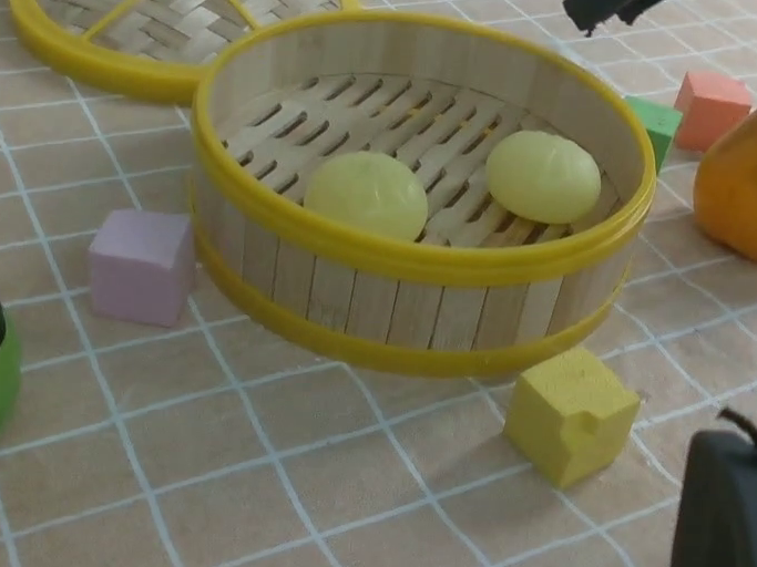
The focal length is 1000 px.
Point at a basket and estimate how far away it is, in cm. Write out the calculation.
Pixel: (466, 303)
Edge pixels: (198, 158), (637, 231)
Apparent size = sqrt((637 - 198)^2 + (231 - 158)^2) = 445 px
Physical size: about 19.5 cm
Distance = focal length * physical size / apparent size = 1000 * 19.5 / 445 = 43.8 cm
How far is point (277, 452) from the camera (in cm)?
39.2
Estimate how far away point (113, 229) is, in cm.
42.8
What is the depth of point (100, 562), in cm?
34.1
